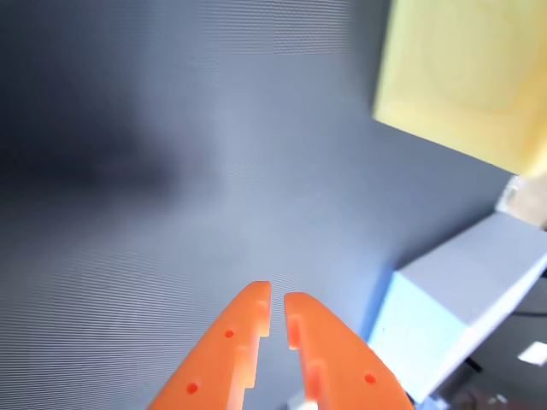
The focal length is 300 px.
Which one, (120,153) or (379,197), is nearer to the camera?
(120,153)

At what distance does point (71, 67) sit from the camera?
98mm

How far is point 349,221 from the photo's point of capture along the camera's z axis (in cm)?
24.3

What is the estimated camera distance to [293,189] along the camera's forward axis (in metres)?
0.185

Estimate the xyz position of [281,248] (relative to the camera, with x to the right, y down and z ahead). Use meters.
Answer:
(0.007, 0.028, 0.211)

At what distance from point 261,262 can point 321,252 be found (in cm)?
6.2

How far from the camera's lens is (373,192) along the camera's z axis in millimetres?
241

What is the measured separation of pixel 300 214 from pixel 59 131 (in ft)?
0.458

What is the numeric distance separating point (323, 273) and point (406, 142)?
0.423 ft

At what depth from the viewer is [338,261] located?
27.1 centimetres

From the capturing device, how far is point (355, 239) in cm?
26.5

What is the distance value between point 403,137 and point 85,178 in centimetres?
20.7

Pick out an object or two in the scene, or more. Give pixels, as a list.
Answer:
- box (454, 307)
- yellow block (467, 76)

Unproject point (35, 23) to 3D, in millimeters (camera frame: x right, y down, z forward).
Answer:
(-71, -56, 87)

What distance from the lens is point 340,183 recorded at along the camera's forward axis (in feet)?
0.687

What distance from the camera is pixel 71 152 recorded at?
110 millimetres

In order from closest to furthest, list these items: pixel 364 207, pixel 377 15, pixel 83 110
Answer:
pixel 83 110
pixel 377 15
pixel 364 207
